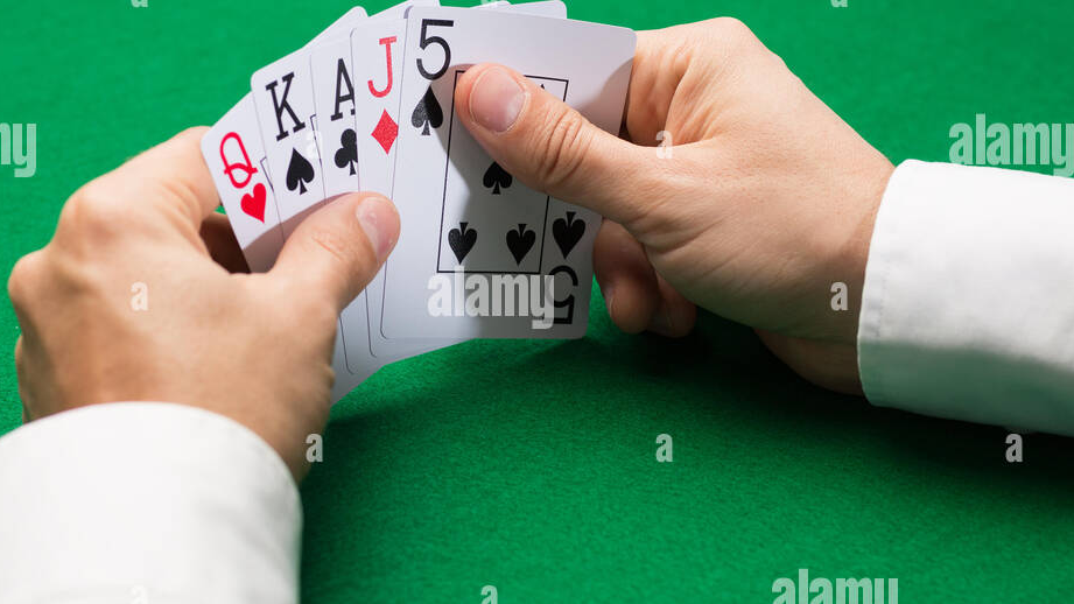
When the shirt cuff at (140, 525) and the spot at pixel (416, 212) are compared by distance to the camera, the closer is the shirt cuff at (140, 525).
The camera is separated from the fan of playing cards by 56.3 centimetres.
Given the spot at pixel (1045, 35) and the spot at pixel (390, 519), the farther one from the lens is the spot at pixel (1045, 35).
In this image, the depth of the playing card at (345, 147) is roughly 54.5 centimetres.
The spot at pixel (404, 496) has a depth from the camera of 52.9 centimetres.
The direct distance between the fan of playing cards at (423, 171) and the playing card at (345, 147) works out to 2.7 centimetres.
